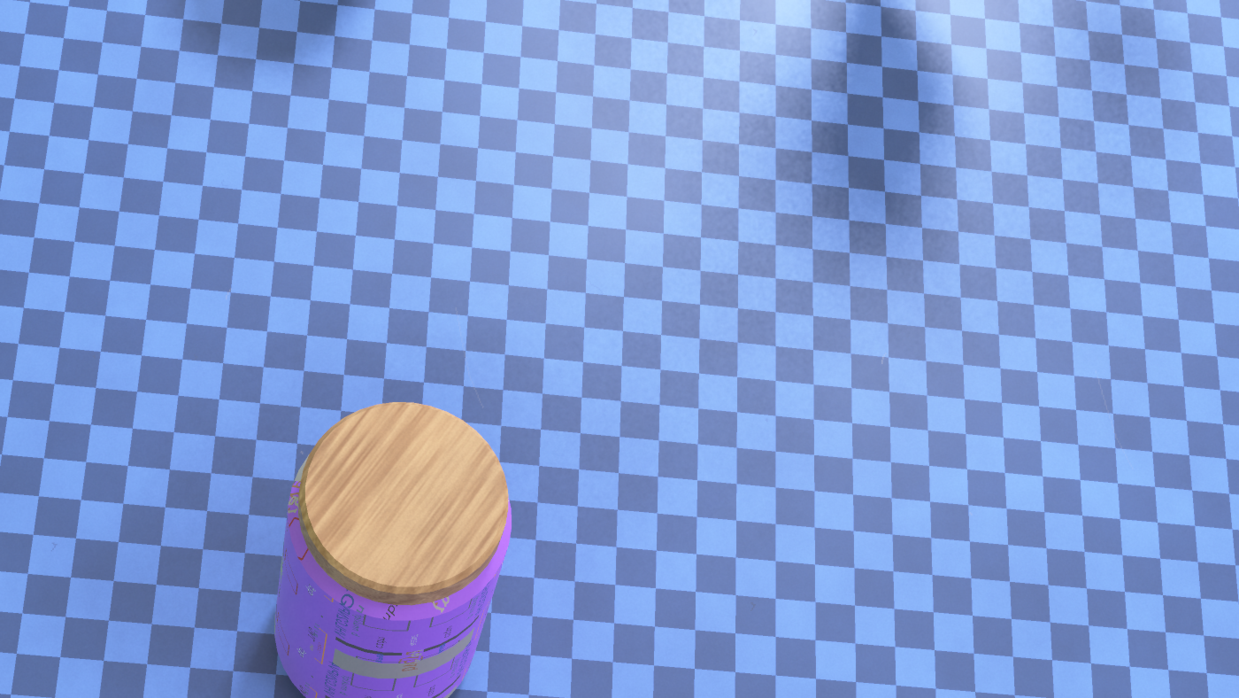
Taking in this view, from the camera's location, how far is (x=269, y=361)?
114.7 cm

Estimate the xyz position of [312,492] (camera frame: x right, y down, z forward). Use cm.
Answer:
(-11.3, 5.2, 96.7)

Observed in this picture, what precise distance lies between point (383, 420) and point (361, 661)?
0.098 metres

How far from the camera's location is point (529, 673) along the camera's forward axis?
43.37 inches

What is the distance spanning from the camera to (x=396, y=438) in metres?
0.982

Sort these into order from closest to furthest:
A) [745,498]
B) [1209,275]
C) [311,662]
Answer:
[311,662] → [745,498] → [1209,275]

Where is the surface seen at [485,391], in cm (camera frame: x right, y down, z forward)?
(-5.9, 1.9, 115.8)

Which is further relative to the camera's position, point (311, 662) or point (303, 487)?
point (311, 662)

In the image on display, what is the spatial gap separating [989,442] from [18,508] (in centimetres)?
42.8

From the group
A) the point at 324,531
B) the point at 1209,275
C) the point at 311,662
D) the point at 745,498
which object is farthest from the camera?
the point at 1209,275

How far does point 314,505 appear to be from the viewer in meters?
0.964

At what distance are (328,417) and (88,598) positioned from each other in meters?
0.130

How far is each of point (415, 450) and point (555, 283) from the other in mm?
223

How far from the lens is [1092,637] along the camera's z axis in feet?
3.775

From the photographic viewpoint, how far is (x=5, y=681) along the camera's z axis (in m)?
1.064

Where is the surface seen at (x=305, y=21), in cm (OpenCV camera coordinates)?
(-14.7, -15.3, 123.0)

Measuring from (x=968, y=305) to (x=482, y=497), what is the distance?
12.98 inches

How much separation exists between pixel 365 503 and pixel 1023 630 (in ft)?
1.083

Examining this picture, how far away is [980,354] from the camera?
1206 mm

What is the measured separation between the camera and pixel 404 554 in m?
0.961

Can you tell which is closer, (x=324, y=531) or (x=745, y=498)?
(x=324, y=531)

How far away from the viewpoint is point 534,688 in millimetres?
1099

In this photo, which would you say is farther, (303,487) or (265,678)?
(265,678)
